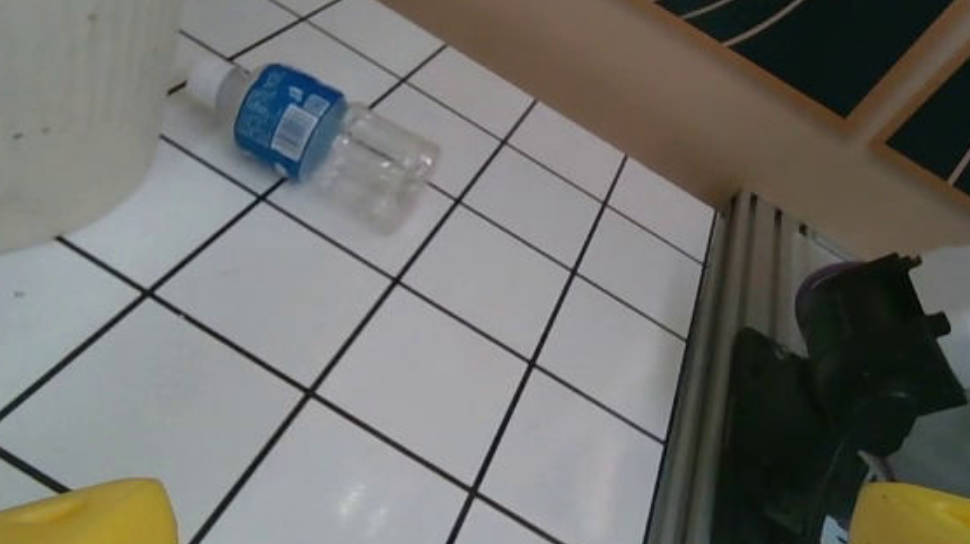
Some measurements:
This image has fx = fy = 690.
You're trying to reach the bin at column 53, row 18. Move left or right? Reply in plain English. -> With respect to the fingers, the bin at column 53, row 18 is located on the left.
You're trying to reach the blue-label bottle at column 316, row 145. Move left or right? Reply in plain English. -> With respect to the fingers, the blue-label bottle at column 316, row 145 is located on the left.
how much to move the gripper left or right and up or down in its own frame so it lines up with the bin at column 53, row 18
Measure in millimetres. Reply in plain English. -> To line the gripper up with the bin at column 53, row 18 in its own frame, it should move 174mm left and 41mm up.
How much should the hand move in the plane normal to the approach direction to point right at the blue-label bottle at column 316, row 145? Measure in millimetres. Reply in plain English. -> To center the blue-label bottle at column 316, row 145 on the tool axis, the gripper moves 118mm left and 50mm down.
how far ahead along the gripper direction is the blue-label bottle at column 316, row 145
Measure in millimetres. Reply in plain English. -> The remaining forward travel before the fingers are even with the blue-label bottle at column 316, row 145 is 343mm.
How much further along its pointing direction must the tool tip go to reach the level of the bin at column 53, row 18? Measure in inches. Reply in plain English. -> Counting only the direction the gripper points, the bin at column 53, row 18 is ahead of the jaw tips by 8.1in.
